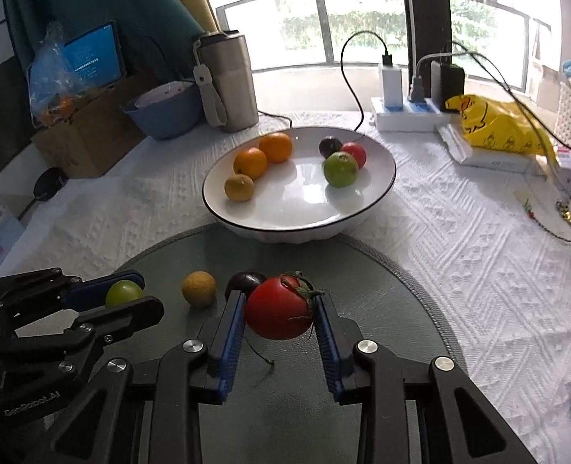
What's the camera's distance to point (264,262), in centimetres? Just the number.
19.8
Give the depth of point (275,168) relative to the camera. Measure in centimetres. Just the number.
27.9
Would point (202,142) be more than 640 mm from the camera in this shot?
no
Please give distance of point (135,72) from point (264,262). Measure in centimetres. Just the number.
55.1
